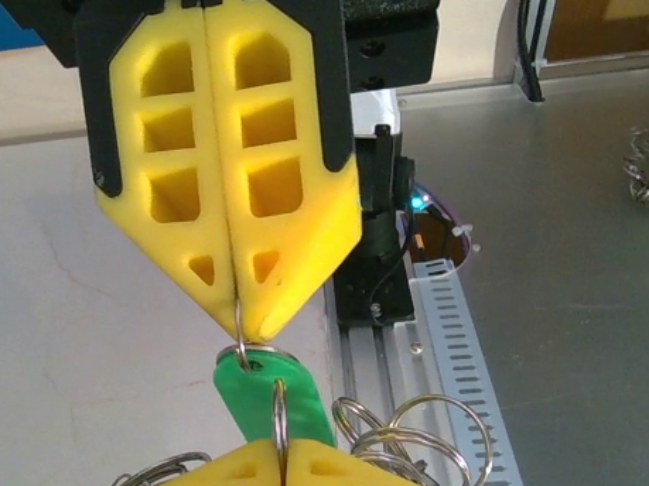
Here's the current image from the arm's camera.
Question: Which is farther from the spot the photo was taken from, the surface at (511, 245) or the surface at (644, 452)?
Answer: surface at (511, 245)

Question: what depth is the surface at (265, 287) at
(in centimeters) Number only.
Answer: 10.3

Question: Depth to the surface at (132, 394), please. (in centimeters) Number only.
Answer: 47.0

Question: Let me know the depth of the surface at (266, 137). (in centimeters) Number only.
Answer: 11.0

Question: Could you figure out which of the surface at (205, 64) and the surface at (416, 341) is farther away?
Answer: surface at (416, 341)

